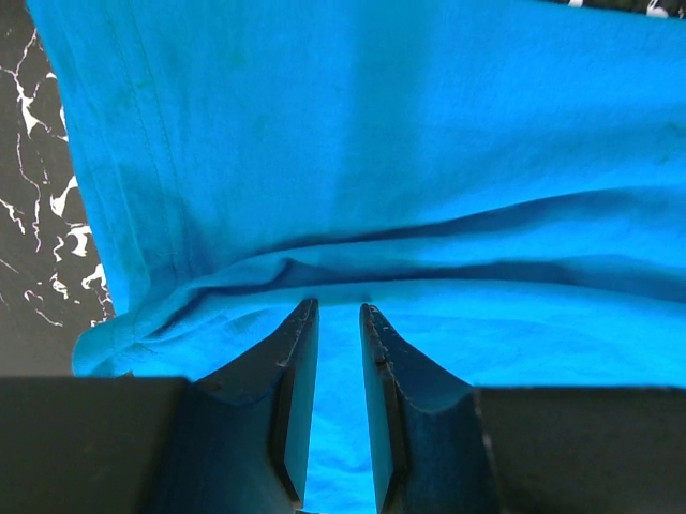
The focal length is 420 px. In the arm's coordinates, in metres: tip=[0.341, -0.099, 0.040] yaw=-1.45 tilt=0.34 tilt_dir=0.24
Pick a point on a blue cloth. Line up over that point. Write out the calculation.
Blue cloth: at (461, 165)
Where the gripper would land: (341, 291)
Error right in the picture ≈ 0.039 m
Error up in the picture ≈ 0.050 m
Picture right, in the arm's axes = (cos(yaw), sin(yaw)) = (cos(-1.45), sin(-1.45)) = (0.121, -0.993)
Picture up, in the arm's axes = (-sin(yaw), cos(yaw)) = (0.993, 0.121)
Move = error right × picture right + error up × picture up = 0.039 × (0.121, -0.993) + 0.050 × (0.993, 0.121) = (0.054, -0.033) m
Goal = tip + move = (0.341, -0.099) + (0.054, -0.033) = (0.395, -0.132) m
Length of the move = √(0.054² + (-0.033)²) = 0.063 m
Already lined up (within 0.02 m)? 0.063 ≥ 0.02, so no
